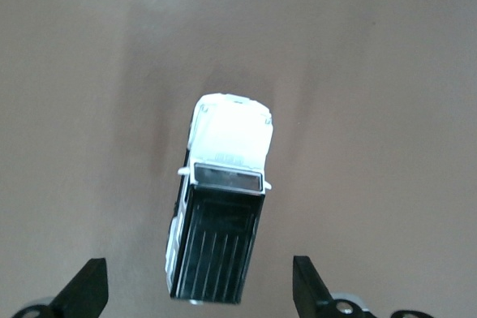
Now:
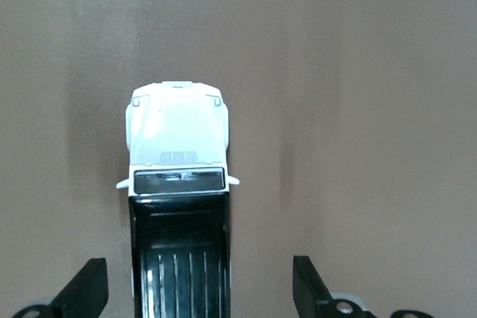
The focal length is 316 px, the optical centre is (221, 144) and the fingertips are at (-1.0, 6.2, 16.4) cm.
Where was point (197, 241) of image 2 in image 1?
[234, 227]
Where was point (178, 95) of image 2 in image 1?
[238, 109]
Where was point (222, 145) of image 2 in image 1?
[264, 156]
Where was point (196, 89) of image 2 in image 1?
[252, 107]
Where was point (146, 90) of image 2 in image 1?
[213, 99]
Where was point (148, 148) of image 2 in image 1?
[208, 147]
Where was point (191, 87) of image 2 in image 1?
[249, 104]
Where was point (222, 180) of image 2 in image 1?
[260, 184]
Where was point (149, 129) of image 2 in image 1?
[211, 132]
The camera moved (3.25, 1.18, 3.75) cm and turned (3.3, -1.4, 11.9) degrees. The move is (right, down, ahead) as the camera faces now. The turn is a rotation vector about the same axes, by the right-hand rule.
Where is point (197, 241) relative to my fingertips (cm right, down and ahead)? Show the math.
Same point in image 1: (234, 227)
Lens distortion: small
With the camera's turn undone = (234, 227) rotated by (-3.3, 1.4, -11.9) degrees = (261, 241)
Shift in x = 261 - 197 = 64 px
Pixels from centre = 261 - 221 = 40 px
Depth = (focal length · move right - pixels from centre · move ahead) / shift = (316 · 3.25 - 40 · 3.75) / 64 = (1027 - 150) / 64 = 877 / 64 = 13.7 cm
Right of the camera = (x - centre x) · depth / focal length = (197 - 221) · 13.7 / 316 = -1.0 cm
Down from the camera = (y - centre y) · depth / focal length = (241 - 144) · 13.7 / 316 = 4.2 cm
From the fingertips = (right, down, depth) - fingertips = (-1.0, 4.2, 13.7) - (-1.0, 6.2, 16.4) = (0.0, -2.0, -2.7) cm
Between the fingers? no
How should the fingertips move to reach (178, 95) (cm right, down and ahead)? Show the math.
Same point in image 1: (238, 109)
Lens distortion: small
With the camera's turn undone = (238, 109) rotated by (-3.3, 1.4, -11.9) degrees = (240, 124)
Shift in x = 240 - 178 = 62 px
Pixels from centre = 240 - 221 = 19 px
Depth = (focal length · move right - pixels from centre · move ahead) / shift = (316 · 3.25 - 19 · 3.75) / 62 = (1027 - 71.25) / 62 = 955.75 / 62 = 15.4 cm
Right of the camera = (x - centre x) · depth / focal length = (178 - 221) · 15.4 / 316 = -2.1 cm
Down from the camera = (y - centre y) · depth / focal length = (95 - 144) · 15.4 / 316 = -2.4 cm
From the fingertips = (right, down, depth) - fingertips = (-2.1, -2.4, 15.4) - (-1.0, 6.2, 16.4) = (-1.1, -8.6, -1.0) cm
Between the fingers? no
